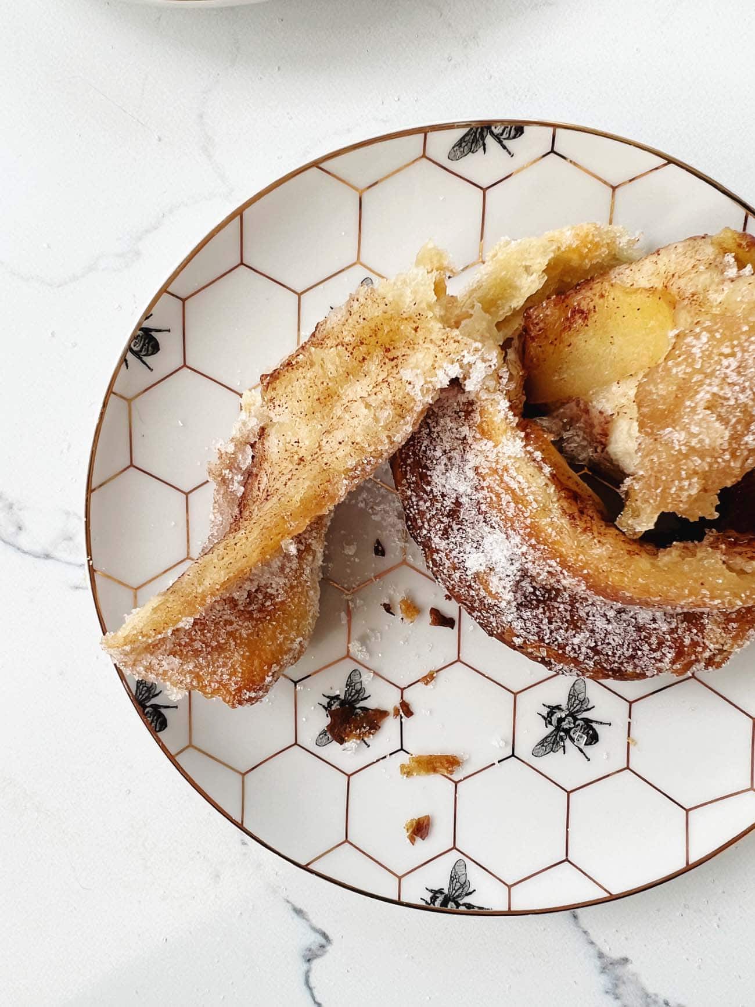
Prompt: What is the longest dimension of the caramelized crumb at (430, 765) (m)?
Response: 0.014 m

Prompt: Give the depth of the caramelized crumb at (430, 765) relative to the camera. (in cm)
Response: 28.8 cm

